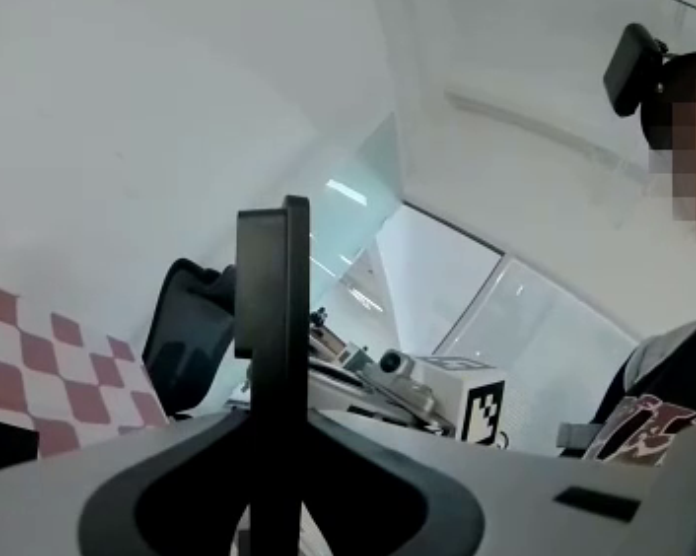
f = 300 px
The spot at pixel 231,375 lies at roughly 6.6 feet from the camera.
The depth of the handset at 273,351 is 0.3 feet.
The spot at pixel 365,247 sits 7.5 feet from the camera.
The vector from the spot at pixel 365,247 to the handset at 273,351 has a length of 7.3 feet.
Along the camera's viewing axis, the spot at pixel 383,278 is 10.4 feet out.
Out of the spot at pixel 523,81 and the spot at pixel 166,160, the one further from the camera is the spot at pixel 523,81.
Out of the spot at pixel 361,8 and the spot at pixel 515,322, the one further from the camera is the spot at pixel 515,322.
